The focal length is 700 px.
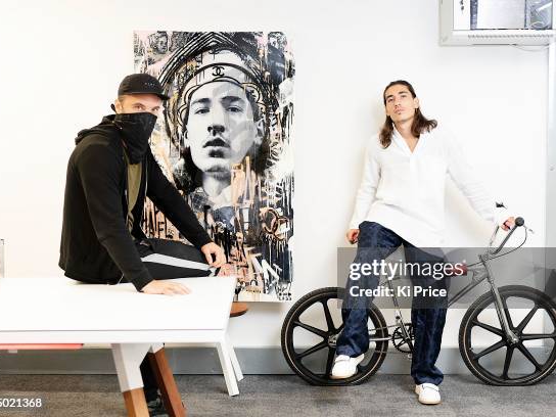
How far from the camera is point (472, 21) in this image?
338cm

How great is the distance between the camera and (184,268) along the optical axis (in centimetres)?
279

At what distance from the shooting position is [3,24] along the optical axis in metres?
3.61

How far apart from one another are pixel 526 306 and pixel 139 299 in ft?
7.24

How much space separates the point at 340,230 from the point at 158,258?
1.22 m

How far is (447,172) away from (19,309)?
85.1 inches

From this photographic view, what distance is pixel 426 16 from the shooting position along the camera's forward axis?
3.57 metres

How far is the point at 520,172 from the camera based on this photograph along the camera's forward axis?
3647 mm

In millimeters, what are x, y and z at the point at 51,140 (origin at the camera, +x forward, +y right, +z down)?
(3652, -1181, -354)

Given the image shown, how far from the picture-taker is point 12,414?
10.3 ft

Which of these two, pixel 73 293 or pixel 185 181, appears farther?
pixel 185 181

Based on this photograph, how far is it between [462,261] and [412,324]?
45 cm

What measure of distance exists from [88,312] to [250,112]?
1.64 metres

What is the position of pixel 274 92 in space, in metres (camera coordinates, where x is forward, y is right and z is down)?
(3.54, -0.02, -0.59)

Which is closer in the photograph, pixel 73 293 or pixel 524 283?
pixel 73 293

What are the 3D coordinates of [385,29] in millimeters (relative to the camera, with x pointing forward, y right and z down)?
(3582, 553, -919)

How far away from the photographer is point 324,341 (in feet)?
11.7

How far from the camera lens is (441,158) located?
3.44 m

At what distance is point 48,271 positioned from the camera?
371cm

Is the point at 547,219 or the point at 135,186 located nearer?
the point at 135,186

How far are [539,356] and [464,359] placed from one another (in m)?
0.48
